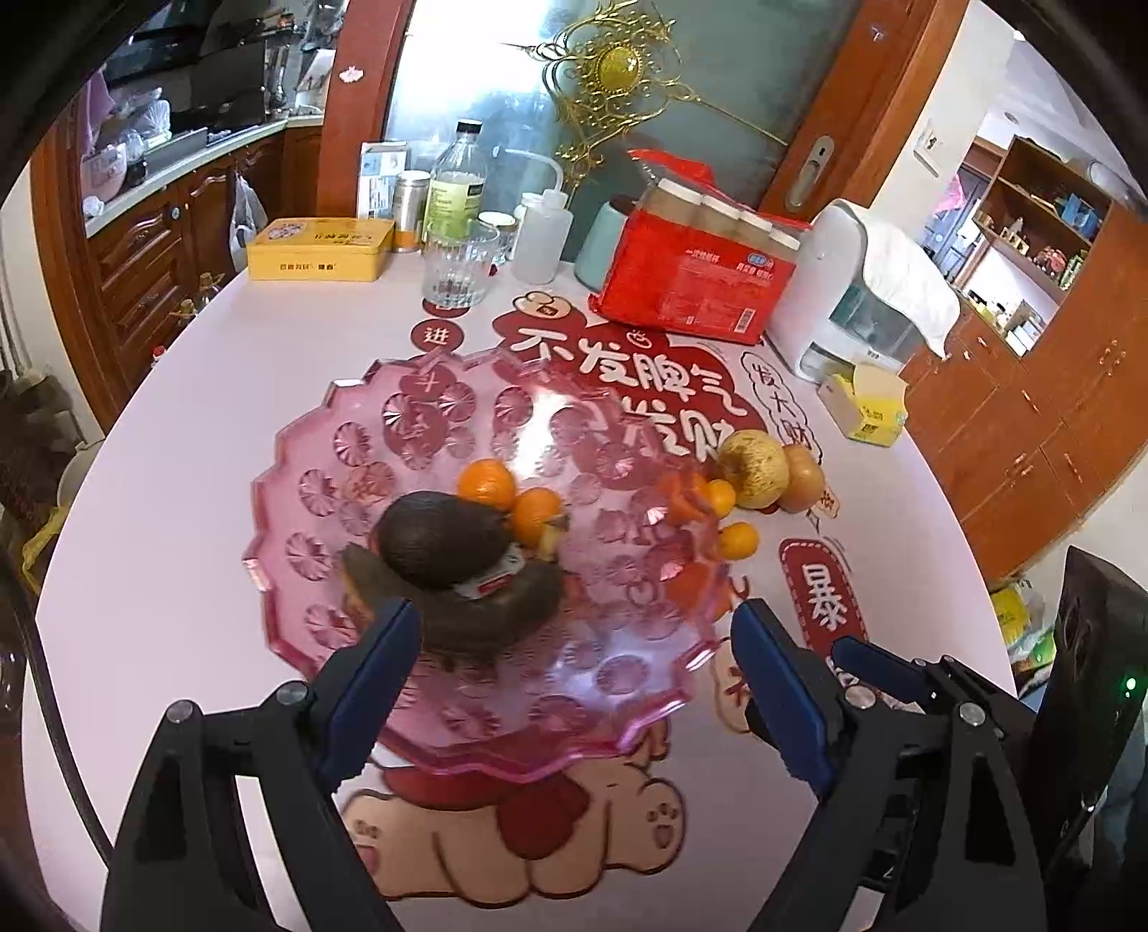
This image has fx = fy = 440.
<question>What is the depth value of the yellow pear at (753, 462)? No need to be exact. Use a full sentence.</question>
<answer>The distance between the lens and the yellow pear at (753, 462) is 361 mm.</answer>
